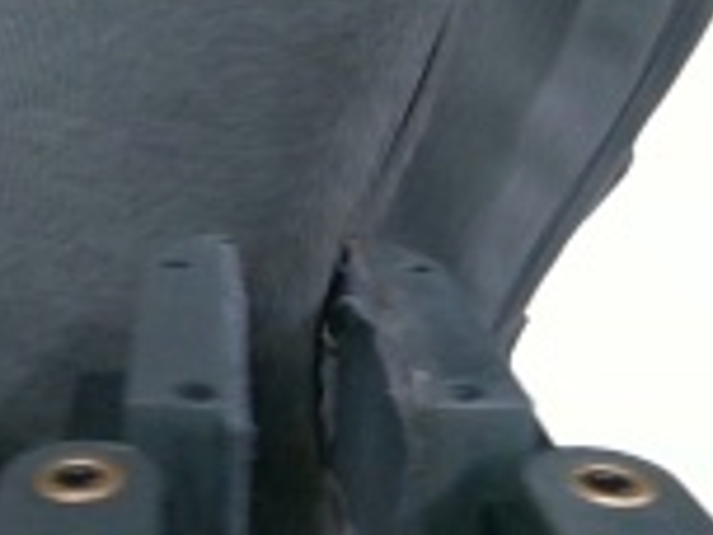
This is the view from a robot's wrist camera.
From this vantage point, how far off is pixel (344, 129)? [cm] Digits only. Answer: 12.1
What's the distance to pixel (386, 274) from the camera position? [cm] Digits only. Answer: 10.2
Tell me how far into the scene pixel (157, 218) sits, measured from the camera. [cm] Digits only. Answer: 12.1
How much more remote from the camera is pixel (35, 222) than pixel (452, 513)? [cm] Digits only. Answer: 4.2
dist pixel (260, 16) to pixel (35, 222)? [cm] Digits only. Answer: 4.0
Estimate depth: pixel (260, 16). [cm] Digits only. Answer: 13.3
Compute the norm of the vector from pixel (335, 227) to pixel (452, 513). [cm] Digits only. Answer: 4.4
